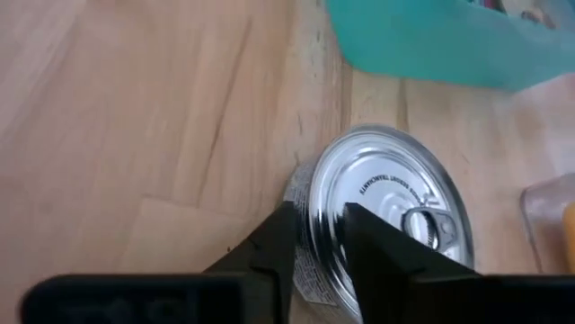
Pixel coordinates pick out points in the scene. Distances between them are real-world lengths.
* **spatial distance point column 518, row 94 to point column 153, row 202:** 296 mm
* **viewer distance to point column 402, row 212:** 119 mm
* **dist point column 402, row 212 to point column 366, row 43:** 94 mm
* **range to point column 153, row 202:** 98 mm
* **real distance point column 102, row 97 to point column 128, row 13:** 37 mm
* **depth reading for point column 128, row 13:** 112 mm
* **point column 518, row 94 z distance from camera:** 250 mm
